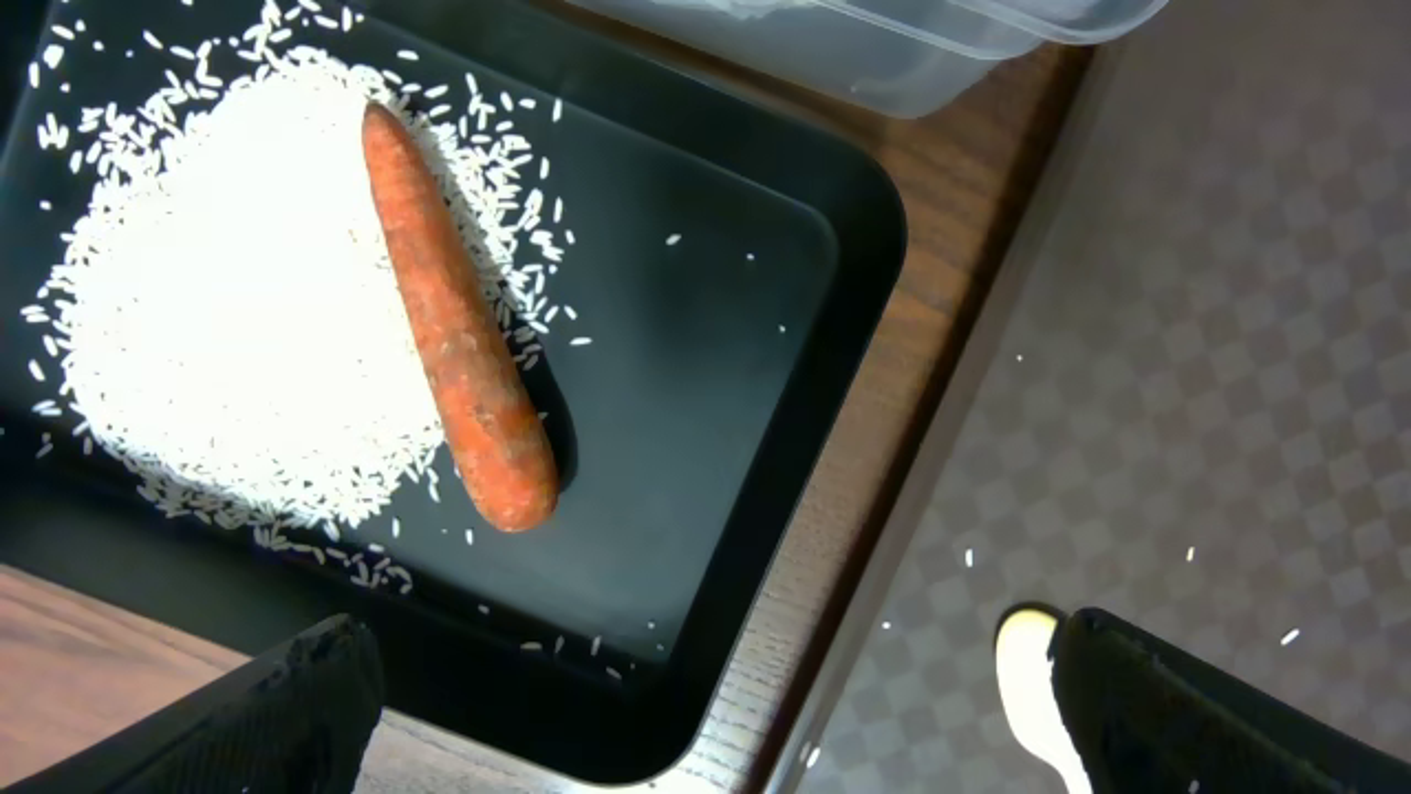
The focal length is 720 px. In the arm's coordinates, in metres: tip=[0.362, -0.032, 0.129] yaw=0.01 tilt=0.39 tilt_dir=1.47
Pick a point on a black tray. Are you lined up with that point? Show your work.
Black tray: pixel (693, 404)
Where the gripper would land: (687, 476)
Error right in the picture ≈ 0.001 m
Error up in the picture ≈ 0.023 m
Picture right, in the arm's axes = (cos(yaw), sin(yaw)) = (cos(0.01), sin(0.01)) = (1.000, 0.010)
Picture up, in the arm's axes = (-sin(yaw), cos(yaw)) = (-0.010, 1.000)
Move = error right · picture right + error up · picture up = 0.001 · (1.000, 0.010) + 0.023 · (-0.010, 1.000) = (0.001, 0.023) m
Target = tip + move = (0.362, -0.032) + (0.001, 0.023) = (0.363, -0.009) m
Length of the move = √(0.001² + 0.023²) = 0.023 m
Lined up (within 0.02 m)? 0.023 ≥ 0.02, so no
